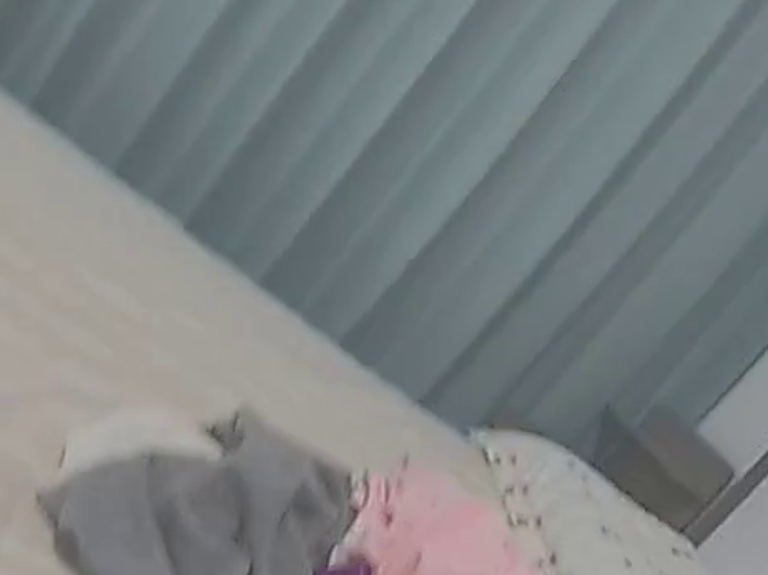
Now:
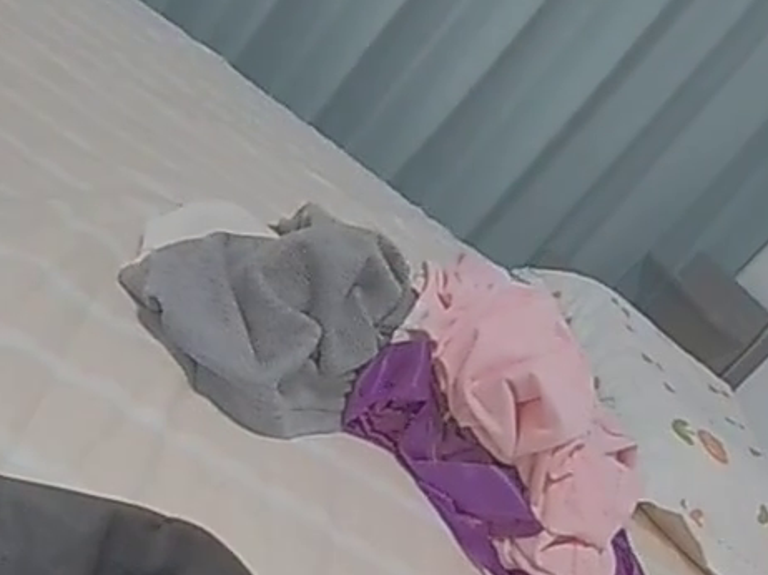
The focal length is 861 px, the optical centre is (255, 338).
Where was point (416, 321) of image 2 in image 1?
[355, 542]
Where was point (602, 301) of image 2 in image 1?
[559, 467]
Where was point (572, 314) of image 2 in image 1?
[528, 485]
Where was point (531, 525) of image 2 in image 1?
out of view
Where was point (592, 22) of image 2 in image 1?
[546, 177]
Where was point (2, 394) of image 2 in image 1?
out of view
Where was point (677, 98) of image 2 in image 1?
[632, 251]
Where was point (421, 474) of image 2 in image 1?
out of view
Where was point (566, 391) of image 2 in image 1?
out of view
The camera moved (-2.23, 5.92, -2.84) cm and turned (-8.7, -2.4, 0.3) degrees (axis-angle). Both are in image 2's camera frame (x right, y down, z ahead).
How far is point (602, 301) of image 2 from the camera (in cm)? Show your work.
In image 1: (559, 467)
Lens distortion: too large to triangulate
Depth by eye ~ 127.8 cm
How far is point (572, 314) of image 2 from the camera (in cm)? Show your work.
In image 1: (528, 485)
Lens distortion: too large to triangulate
Depth by eye ~ 124.9 cm
